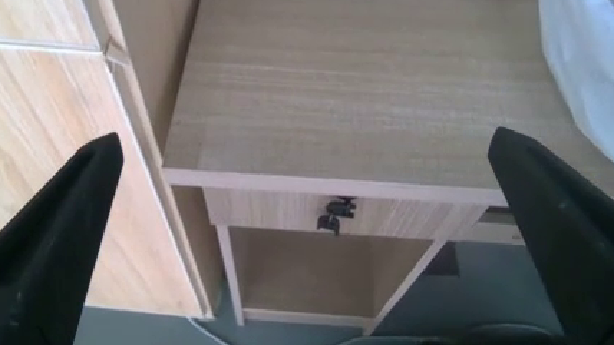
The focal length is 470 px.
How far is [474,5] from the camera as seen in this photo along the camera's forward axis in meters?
0.570

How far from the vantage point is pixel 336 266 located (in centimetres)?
99.4

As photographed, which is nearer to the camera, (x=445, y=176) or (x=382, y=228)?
(x=445, y=176)

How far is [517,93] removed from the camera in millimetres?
498

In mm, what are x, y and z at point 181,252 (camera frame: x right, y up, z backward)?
(-179, -115, -663)

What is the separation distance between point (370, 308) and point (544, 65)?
23.57 inches

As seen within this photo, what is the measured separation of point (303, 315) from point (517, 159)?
2.948 feet

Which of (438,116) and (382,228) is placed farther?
(382,228)

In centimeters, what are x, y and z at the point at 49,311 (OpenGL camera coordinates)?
(-4.8, -2.6, -8.5)

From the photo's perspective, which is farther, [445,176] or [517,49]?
[517,49]

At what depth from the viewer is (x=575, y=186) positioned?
0.356 feet

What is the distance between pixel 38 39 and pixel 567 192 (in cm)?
34.5

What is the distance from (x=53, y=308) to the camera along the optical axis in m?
0.087

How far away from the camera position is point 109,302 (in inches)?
37.08

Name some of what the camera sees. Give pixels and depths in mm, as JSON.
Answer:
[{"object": "counter", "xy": [376, 72], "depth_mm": 495}]

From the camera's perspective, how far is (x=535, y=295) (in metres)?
1.141

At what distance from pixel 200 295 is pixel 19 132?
1.699ft

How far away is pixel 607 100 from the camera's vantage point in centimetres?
42.3
